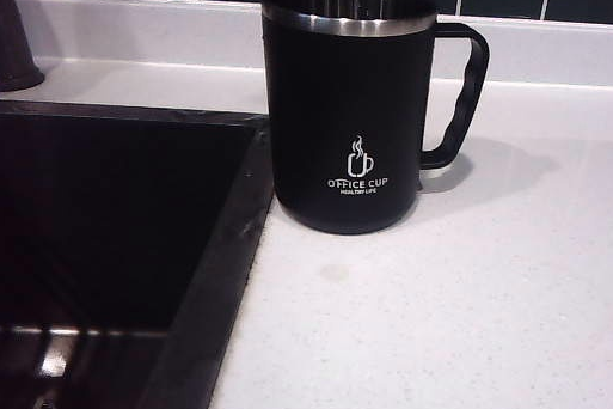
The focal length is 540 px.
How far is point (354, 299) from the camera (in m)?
0.26
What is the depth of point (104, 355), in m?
0.47
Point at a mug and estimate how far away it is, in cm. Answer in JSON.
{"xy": [342, 105], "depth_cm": 25.3}
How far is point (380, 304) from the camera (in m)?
0.25
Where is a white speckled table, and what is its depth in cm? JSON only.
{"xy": [532, 325], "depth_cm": 24.6}
